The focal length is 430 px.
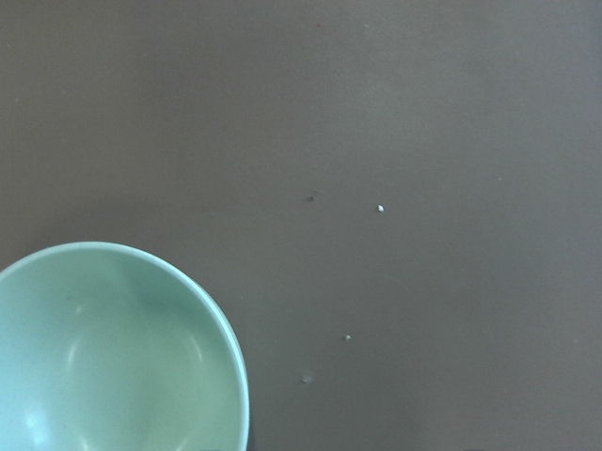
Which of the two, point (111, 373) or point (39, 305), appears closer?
point (39, 305)

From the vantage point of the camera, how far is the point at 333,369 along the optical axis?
0.224 m

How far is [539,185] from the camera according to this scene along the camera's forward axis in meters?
0.225

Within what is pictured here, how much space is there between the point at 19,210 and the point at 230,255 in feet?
0.413

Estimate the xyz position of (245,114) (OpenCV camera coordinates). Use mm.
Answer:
(-31, -61, 242)

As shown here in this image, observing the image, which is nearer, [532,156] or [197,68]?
[532,156]

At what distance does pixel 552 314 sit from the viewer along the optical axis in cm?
21.8

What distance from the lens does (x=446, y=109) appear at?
9.18 inches

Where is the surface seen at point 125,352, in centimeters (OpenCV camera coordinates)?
(-9.4, 6.9, 23.2)

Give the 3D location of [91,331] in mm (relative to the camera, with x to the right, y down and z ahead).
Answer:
(-112, 57, 231)

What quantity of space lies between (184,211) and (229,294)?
5.2 centimetres

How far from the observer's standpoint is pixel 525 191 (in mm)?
225

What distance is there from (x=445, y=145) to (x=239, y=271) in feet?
0.423

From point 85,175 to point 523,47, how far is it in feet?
0.825

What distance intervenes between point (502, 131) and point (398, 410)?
0.507 feet

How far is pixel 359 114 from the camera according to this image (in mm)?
237

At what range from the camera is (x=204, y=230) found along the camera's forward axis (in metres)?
0.237

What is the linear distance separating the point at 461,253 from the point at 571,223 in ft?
0.189

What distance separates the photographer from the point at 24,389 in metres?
0.217

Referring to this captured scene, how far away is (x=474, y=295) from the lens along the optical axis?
0.222 metres
